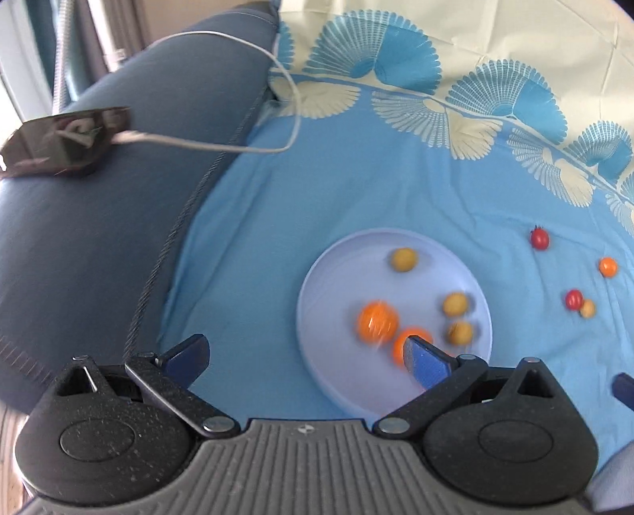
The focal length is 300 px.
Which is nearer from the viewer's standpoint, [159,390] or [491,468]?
[491,468]

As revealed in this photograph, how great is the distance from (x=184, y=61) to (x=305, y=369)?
0.37 metres

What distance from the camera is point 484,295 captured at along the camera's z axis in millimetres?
305

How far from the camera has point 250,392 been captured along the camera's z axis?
23.4 centimetres

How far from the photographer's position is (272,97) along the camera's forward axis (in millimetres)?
491

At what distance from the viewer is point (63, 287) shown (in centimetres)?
14.7

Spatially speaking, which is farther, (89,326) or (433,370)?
(89,326)

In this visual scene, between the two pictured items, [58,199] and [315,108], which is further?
[315,108]

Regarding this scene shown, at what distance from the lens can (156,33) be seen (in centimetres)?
60.5

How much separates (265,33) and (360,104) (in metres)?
0.22

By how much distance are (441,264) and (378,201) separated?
0.364 feet

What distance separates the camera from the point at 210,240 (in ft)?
1.04

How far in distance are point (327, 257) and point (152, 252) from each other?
0.17 metres

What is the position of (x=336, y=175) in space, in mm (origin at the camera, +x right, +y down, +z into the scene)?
(26, -108, 384)

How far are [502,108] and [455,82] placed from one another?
0.370 feet

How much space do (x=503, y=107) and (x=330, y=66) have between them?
0.35 m

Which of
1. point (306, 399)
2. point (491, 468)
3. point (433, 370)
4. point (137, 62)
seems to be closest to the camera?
point (491, 468)

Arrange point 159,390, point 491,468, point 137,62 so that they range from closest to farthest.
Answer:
point 491,468, point 159,390, point 137,62

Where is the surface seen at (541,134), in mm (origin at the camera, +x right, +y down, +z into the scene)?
(454, -252, 437)

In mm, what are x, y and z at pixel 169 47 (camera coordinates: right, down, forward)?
(-196, -287, 292)

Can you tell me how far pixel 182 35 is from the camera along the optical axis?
321 mm

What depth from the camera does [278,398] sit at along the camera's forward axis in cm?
23.2

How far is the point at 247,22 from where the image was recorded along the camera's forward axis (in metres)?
0.39
